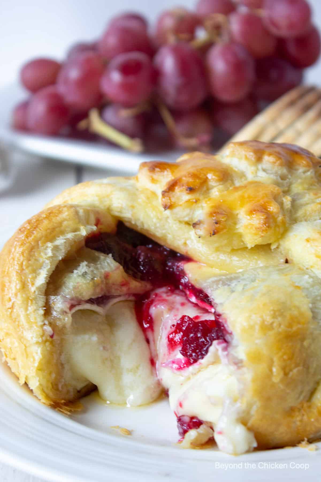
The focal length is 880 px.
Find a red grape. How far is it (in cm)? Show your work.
Position in the image: (180, 76)
Edge pixels: (172, 44), (188, 110)
Span in pixels = √((188 − 172)² + (110 − 44)²) = 68 px
Real span ≈ 2.5 cm
Distance from the camera = focal length × real span / span in pixels = 880 × 2.5 / 68 = 32.4 cm
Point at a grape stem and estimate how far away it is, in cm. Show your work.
Position in the image: (110, 132)
Edge pixels: (83, 119), (143, 150)
Span in pixels = √((143 − 83)² + (150 − 119)²) = 68 px
Real span ≈ 2.5 cm
Distance from the camera = focal length × real span / span in pixels = 880 × 2.5 / 68 = 32.4 cm
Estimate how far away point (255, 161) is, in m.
0.198
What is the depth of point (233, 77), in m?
0.321
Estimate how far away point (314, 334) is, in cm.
17.2
